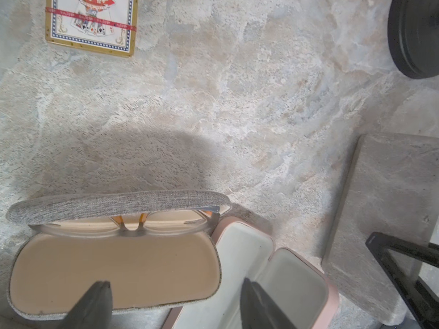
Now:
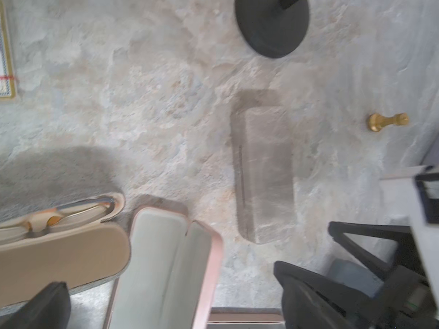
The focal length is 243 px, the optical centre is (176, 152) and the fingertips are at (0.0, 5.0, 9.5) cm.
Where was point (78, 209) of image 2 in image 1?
[176, 211]
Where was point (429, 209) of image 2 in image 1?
out of view
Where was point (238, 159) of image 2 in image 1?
[342, 186]
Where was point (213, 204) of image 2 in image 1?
[299, 229]
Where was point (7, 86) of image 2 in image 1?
[127, 39]
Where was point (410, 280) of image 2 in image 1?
out of view
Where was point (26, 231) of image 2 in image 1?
[117, 225]
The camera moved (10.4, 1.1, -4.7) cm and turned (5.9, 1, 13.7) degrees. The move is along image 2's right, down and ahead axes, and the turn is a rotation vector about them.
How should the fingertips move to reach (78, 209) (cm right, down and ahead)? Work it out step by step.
Same point in image 1: (176, 211)
Lens distortion: small
With the camera's turn undone = (176, 211) rotated by (-5.9, -1, -13.7) degrees = (189, 237)
Parallax in x = 189 - 78 = 111 px
Pixels from centre = 189 - 176 = 13 px
Depth = (focal length * move right - pixels from centre * move ahead) / parallax = (243 * 10.4 - 13 * (-4.7)) / 111 = (2527.2 - (-61.1)) / 111 = 2588.3 / 111 = 23.3 cm
Right of the camera ~ -9.4 cm
Down from the camera ~ 5.1 cm
From the fingertips = (right, down, depth) - fingertips = (-9.4, 5.1, 23.3) - (0.0, 5.0, 9.5) = (-9.4, 0.1, 13.8) cm
Would the fingertips close on that exact spot? no
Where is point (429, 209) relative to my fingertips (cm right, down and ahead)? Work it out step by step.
Same point in image 1: out of view, so can't triangulate
Estimated depth ~ 16.8 cm
Right of the camera ~ 17.6 cm
Down from the camera ~ 3.7 cm
From the fingertips = (right, down, depth) - fingertips = (17.6, 3.7, 16.8) - (0.0, 5.0, 9.5) = (17.6, -1.3, 7.3) cm
Would the fingertips close on that exact spot? no
